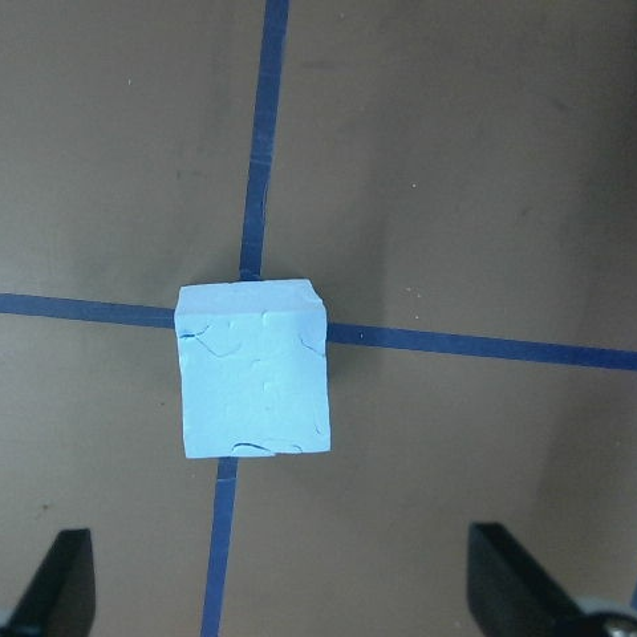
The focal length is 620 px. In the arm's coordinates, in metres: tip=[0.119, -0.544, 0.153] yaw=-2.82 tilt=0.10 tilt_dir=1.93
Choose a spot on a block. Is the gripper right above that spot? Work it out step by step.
Block: pixel (250, 337)
Where the gripper would land: (259, 418)
Error right in the picture: about -0.004 m
Error up in the picture: about 0.033 m
Picture right, in the arm's axes = (cos(yaw), sin(yaw)) = (cos(-2.82), sin(-2.82)) = (-0.949, -0.316)
Picture up, in the arm's axes = (-sin(yaw), cos(yaw)) = (0.316, -0.949)
Move = error right * picture right + error up * picture up = -0.004 * (-0.949, -0.316) + 0.033 * (0.316, -0.949) = (0.014, -0.030) m
Target = tip + move = (0.119, -0.544) + (0.014, -0.030) = (0.133, -0.574) m
Distance to move = sqrt(0.014^2 + (-0.030)^2) = 0.033 m
Lined up (within 0.02 m)? 0.033 >= 0.02, so no
